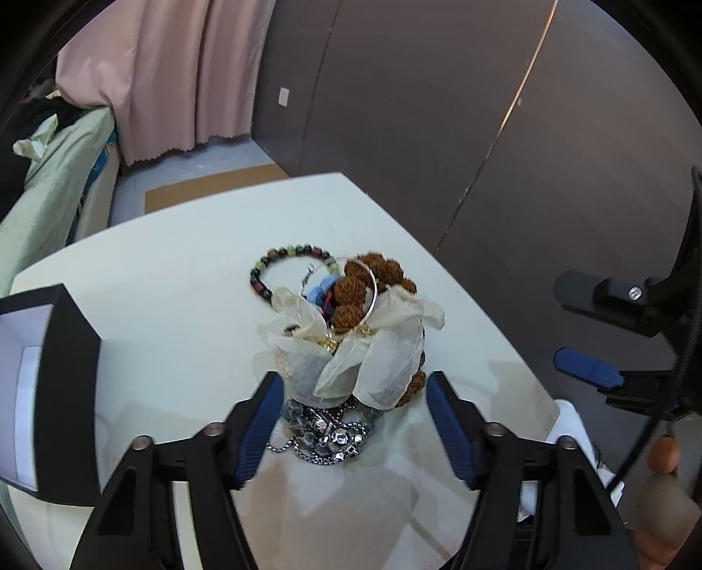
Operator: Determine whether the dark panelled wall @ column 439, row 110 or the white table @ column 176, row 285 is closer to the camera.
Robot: the white table
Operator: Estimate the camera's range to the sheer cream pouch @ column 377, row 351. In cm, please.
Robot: 12.2 cm
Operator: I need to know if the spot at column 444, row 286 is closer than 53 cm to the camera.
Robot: yes
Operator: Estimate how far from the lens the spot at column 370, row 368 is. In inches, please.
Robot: 4.7 in
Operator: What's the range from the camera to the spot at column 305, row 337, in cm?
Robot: 13.0 cm
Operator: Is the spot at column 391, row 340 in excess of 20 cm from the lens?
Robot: no
